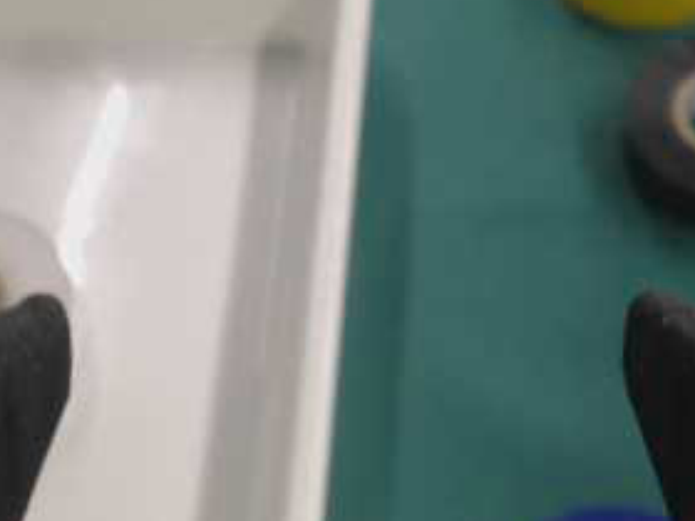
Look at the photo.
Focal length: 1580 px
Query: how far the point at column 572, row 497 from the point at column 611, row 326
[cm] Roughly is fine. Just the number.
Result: 6
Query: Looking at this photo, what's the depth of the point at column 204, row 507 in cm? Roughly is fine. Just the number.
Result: 46
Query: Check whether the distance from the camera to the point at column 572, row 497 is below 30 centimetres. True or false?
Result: false
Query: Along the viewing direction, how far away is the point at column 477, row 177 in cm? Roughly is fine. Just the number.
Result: 52
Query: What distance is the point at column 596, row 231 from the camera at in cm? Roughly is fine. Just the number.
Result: 50
